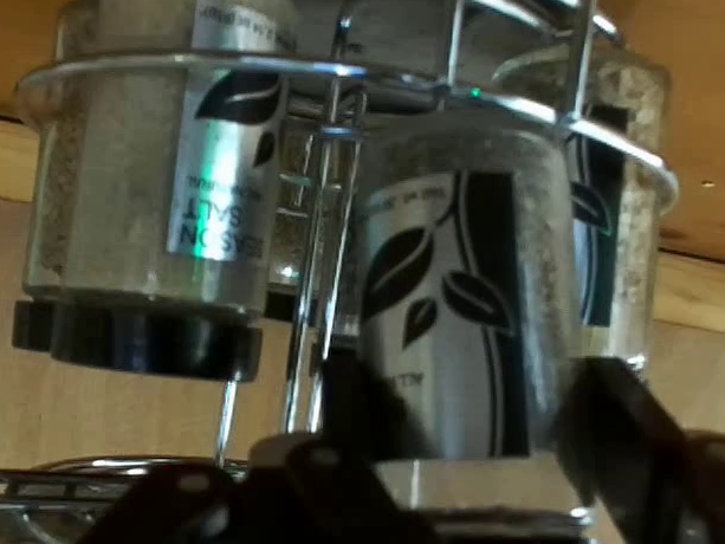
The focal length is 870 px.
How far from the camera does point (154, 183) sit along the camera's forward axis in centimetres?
18.0

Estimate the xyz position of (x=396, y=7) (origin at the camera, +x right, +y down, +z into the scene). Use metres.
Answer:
(0.008, -0.062, 0.206)

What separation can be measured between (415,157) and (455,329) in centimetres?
3.1

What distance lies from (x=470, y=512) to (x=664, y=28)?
14.2cm

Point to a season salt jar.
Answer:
(160, 183)

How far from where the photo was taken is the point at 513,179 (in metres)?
0.15

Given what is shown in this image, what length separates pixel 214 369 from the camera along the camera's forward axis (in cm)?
18.4

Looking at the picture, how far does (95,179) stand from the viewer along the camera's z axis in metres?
0.18

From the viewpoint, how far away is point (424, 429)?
5.80 inches

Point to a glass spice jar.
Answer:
[438,291]

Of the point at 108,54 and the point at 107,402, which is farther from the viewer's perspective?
the point at 107,402

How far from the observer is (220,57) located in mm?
181

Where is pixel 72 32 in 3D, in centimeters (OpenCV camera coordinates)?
(-6.7, -5.5, 19.9)

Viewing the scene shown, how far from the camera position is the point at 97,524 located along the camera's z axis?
10.7 centimetres

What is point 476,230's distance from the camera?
0.15 m

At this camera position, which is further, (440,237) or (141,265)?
(141,265)

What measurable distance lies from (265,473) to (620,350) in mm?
100

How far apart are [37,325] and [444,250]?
97 millimetres

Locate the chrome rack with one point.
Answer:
(319,313)

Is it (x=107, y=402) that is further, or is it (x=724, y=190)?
(x=107, y=402)
